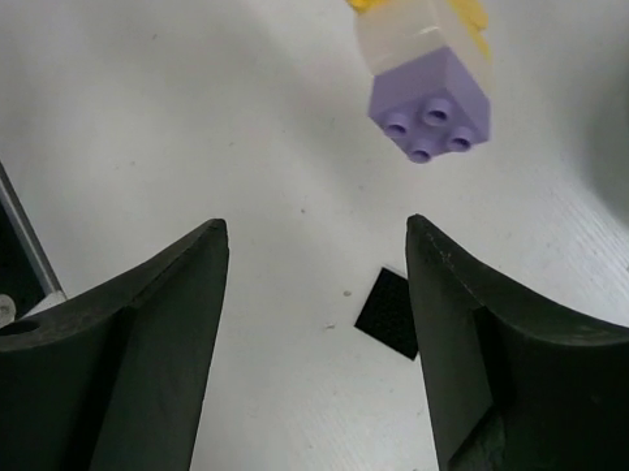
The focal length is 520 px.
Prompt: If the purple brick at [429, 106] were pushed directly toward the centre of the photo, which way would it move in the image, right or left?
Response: left

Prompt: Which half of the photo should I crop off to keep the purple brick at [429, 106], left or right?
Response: left

